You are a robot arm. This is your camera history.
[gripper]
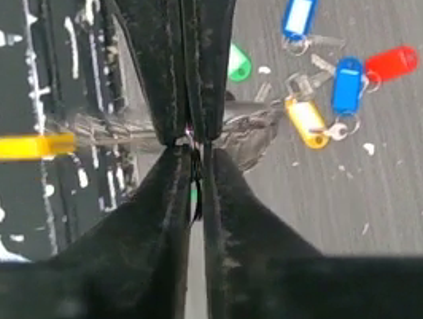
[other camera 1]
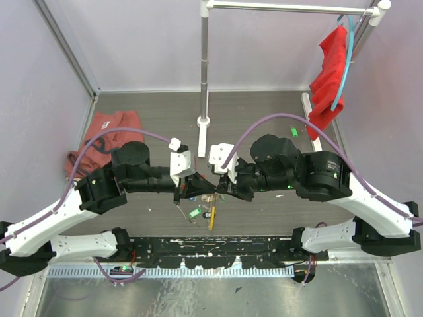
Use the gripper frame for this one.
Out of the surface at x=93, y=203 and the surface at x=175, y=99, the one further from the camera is the surface at x=93, y=203.
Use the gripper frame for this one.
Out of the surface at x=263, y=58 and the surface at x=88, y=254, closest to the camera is the surface at x=88, y=254.
